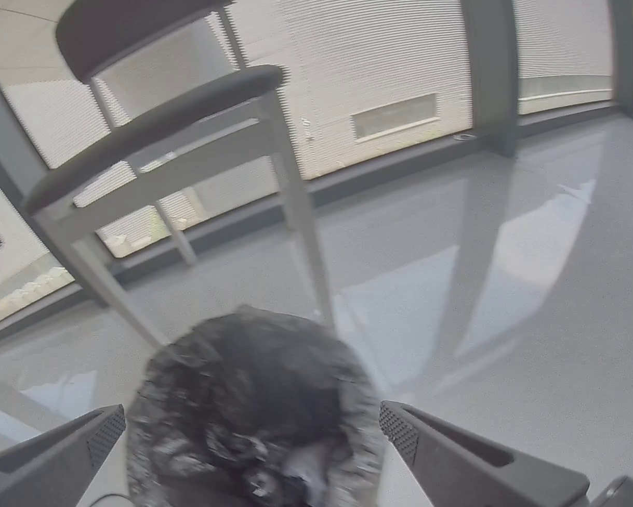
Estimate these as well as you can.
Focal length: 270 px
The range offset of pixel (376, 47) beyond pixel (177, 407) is 49 centimetres.
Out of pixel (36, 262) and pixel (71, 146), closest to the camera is pixel (71, 146).
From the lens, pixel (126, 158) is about 23 centimetres away.
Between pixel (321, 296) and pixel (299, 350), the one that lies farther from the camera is pixel (321, 296).
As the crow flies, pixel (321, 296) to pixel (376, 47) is 76 centimetres.
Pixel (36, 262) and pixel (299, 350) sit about 106 centimetres from each other.
